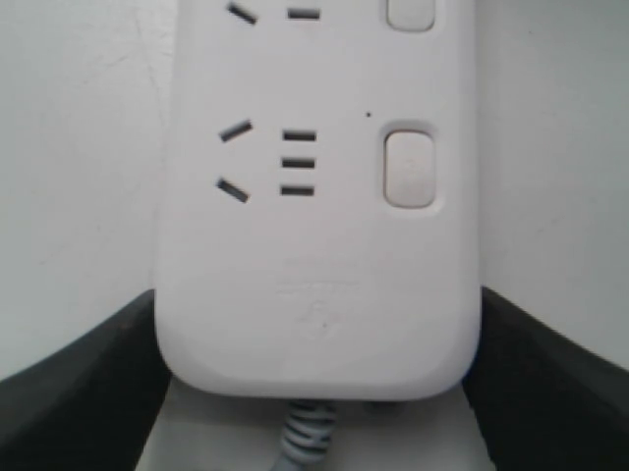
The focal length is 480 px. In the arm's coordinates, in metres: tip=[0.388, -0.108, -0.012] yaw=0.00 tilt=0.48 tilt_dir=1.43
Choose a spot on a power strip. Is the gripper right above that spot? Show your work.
Power strip: pixel (314, 255)
Going straight down, the gripper lands at: (319, 342)
Gap right in the picture ≈ -0.003 m
Gap up in the picture ≈ 0.021 m
Picture right, in the arm's axes = (cos(yaw), sin(yaw)) = (cos(0.00), sin(0.00)) = (1.000, 0.000)
Picture up, in the arm's axes = (-sin(yaw), cos(yaw)) = (0.000, 1.000)
Move = gap right × picture right + gap up × picture up = -0.003 × (1.000, 0.000) + 0.021 × (0.000, 1.000) = (-0.003, 0.021) m
Target = tip + move = (0.388, -0.108) + (-0.003, 0.021) = (0.385, -0.087) m
Length of the move = √((-0.003)² + 0.021²) = 0.021 m
Lined up (within 0.02 m)? 0.021 ≥ 0.02, so no
